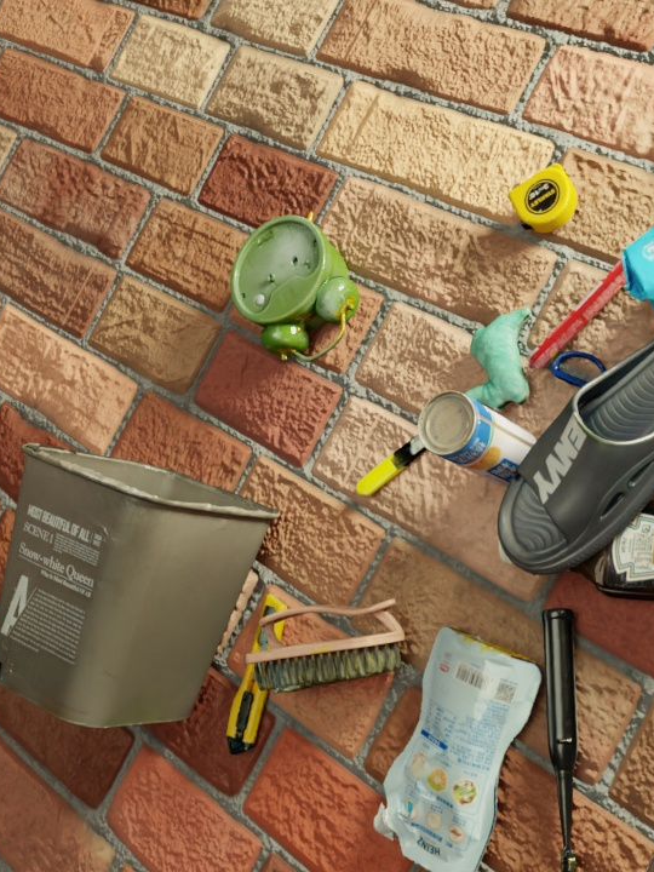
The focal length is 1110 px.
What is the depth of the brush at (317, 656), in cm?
99.0
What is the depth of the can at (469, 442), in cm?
92.9
